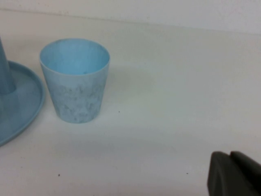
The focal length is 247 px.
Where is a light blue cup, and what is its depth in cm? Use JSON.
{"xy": [76, 79], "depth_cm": 25.5}
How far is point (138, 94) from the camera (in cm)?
38.0
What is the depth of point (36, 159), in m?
0.275
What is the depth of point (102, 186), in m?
0.260
